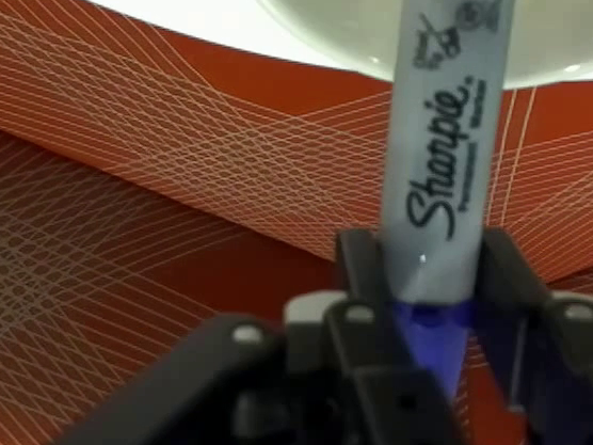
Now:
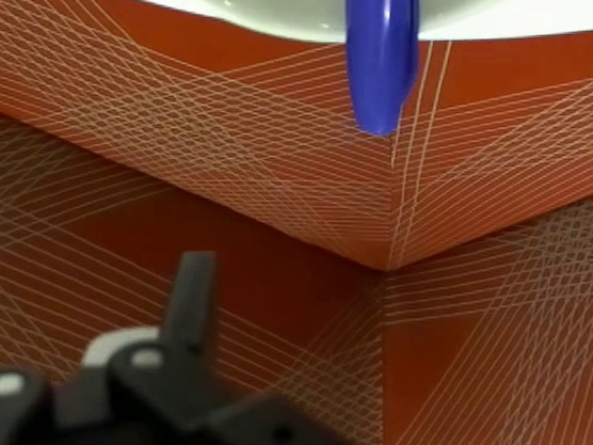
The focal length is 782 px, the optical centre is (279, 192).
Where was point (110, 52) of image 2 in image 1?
[190, 99]
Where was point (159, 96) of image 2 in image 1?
[238, 141]
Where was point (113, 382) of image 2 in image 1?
on the gripper
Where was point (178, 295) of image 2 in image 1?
on the gripper
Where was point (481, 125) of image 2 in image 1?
[570, 160]
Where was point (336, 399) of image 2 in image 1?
out of view
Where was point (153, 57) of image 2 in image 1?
[232, 102]
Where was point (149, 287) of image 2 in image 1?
hidden
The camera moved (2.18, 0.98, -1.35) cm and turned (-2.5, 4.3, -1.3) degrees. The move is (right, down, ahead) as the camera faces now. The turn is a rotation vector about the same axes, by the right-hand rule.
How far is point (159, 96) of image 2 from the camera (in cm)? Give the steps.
Same point in image 1: (238, 141)
Lens distortion: small
With the camera's turn undone = (238, 141) rotated by (2.5, -4.3, 1.3) degrees = (180, 105)
Disparity in x = 180 - 159 = 21 px
Pixels from centre = 180 - 279 = -99 px
Depth = (focal length * move right - pixels from centre * move ahead) / disparity = (782 * 2.18 - (-99) * (-1.35)) / 21 = (1704.76 - 133.65) / 21 = 1571.11 / 21 = 74.8 cm
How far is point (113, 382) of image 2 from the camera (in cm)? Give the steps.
Same point in image 1: it moves with the camera, so can't triangulate
Depth: about 11.1 cm
